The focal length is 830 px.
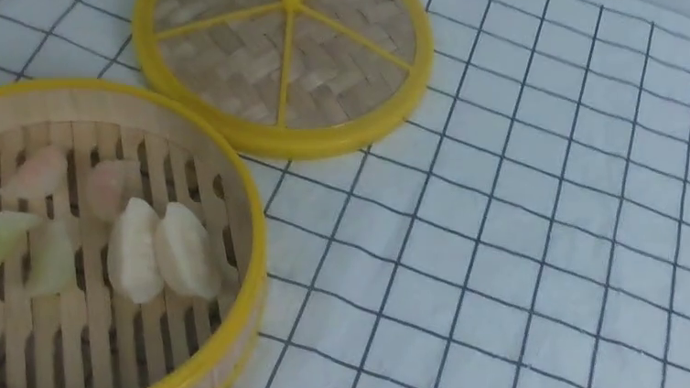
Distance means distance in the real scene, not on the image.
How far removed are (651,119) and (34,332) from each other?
474 millimetres

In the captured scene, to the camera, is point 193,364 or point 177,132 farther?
point 177,132

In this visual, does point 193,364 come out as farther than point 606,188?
No

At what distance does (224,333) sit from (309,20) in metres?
0.277

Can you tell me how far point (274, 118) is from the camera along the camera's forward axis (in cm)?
58.2

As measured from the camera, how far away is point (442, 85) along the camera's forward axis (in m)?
0.651

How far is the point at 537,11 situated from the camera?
713mm

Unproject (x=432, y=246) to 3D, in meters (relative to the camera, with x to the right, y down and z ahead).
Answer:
(0.060, 0.036, 0.567)

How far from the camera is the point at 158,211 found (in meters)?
0.527

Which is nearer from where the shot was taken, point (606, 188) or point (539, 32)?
point (606, 188)

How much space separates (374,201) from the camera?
22.94 inches

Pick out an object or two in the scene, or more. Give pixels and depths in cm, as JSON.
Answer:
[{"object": "basket", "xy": [242, 296], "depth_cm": 46.0}]

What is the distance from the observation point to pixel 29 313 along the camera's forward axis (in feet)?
1.595

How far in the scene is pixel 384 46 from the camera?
631 mm

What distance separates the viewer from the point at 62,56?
24.63 inches

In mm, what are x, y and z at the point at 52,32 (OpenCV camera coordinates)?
(-209, -116, 637)

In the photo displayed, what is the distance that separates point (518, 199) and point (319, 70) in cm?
17.2

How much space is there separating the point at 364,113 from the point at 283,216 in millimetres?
95
